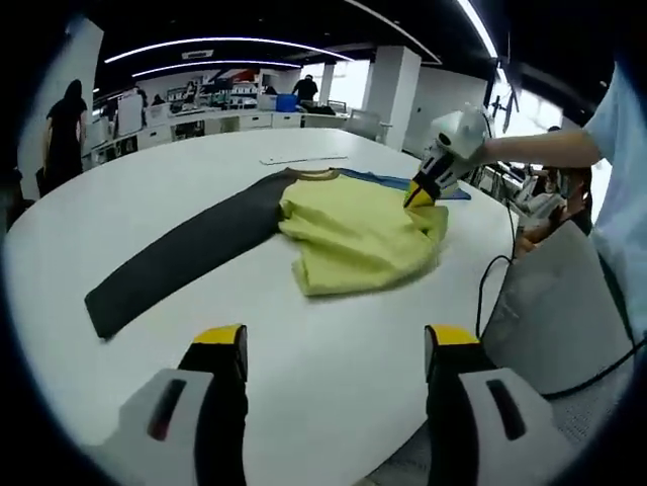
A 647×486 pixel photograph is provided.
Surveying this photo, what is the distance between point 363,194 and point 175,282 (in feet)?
1.21

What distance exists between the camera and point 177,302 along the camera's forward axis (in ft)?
0.56

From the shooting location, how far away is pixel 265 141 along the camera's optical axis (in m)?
0.76

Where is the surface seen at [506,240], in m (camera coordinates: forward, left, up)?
(0.403, -0.435, -0.006)

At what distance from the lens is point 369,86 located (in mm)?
4051

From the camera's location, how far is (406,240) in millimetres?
302

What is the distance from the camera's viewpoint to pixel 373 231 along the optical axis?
31.1 cm

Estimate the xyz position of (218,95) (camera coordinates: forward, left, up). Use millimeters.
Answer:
(4014, 2960, 3681)

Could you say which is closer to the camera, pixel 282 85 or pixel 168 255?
pixel 168 255

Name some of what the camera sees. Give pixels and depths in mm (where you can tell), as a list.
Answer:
- black cable (481, 284)
- grey mesh chair (551, 294)
- white round table (303, 405): 124 mm

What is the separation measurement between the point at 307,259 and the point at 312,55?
23.152ft

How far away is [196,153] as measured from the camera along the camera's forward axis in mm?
578

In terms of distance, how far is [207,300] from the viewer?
0.605 ft

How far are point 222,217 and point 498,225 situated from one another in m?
0.67

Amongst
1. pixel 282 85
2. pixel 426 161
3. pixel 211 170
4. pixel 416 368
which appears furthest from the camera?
pixel 282 85

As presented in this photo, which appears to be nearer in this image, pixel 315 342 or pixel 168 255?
pixel 315 342

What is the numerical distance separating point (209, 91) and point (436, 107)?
5.64 metres

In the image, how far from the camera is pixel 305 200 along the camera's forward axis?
13.94 inches
